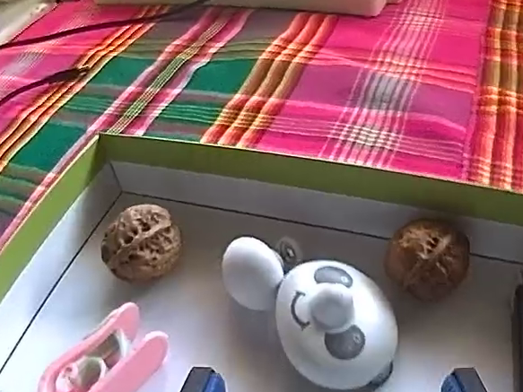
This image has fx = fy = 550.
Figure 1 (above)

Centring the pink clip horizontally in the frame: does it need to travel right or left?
right
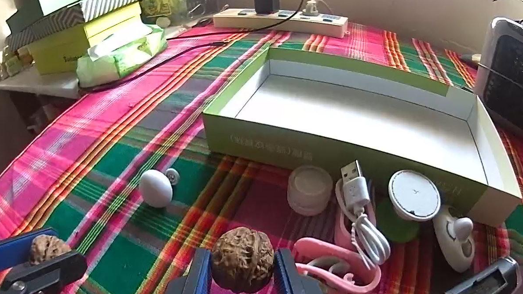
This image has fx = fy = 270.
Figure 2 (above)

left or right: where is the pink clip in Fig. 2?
right
